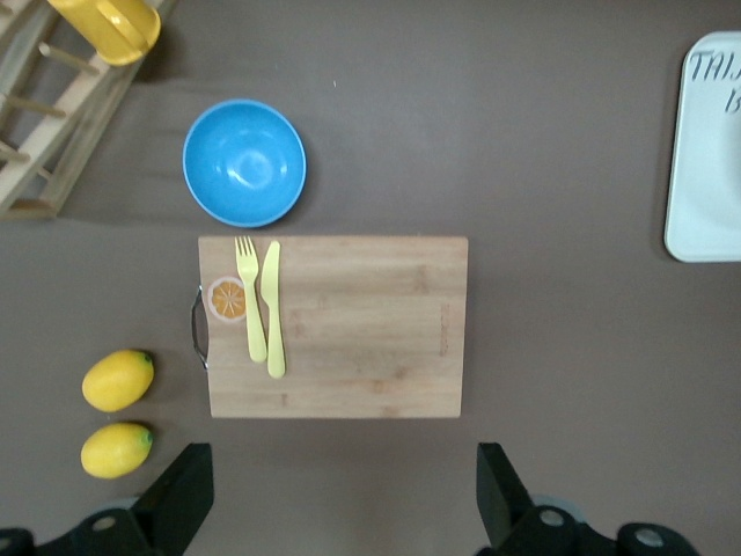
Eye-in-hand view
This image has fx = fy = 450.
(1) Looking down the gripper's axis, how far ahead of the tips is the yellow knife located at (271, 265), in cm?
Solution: Approx. 39.3 centimeters.
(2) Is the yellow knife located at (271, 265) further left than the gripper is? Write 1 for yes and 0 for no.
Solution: 1
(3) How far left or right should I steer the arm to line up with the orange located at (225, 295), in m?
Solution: 0.176 meters to the left.
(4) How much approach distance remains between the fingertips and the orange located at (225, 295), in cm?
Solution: Approx. 39.6 centimeters.
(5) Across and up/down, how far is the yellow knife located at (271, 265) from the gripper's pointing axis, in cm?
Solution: 11.7 centimeters to the left, 4.9 centimeters up.
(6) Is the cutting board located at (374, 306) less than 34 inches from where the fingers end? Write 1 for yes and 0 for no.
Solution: 1
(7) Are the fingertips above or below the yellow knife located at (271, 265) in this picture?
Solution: Below.
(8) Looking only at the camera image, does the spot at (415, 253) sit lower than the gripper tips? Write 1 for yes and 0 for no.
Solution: 0.
